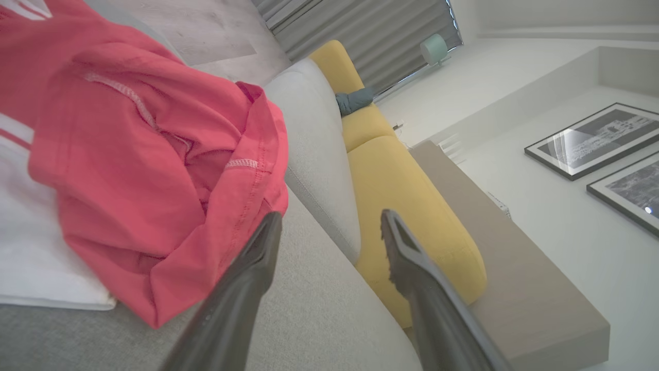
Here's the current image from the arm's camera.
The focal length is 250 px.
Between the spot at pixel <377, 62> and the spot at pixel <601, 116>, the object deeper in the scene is the spot at pixel <377, 62>.
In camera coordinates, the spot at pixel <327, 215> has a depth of 0.72 m.
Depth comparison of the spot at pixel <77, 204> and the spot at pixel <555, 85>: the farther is the spot at pixel <555, 85>.
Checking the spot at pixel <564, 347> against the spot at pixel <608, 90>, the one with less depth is the spot at pixel <564, 347>.
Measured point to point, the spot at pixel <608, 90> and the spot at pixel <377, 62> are 2.47 m apart.
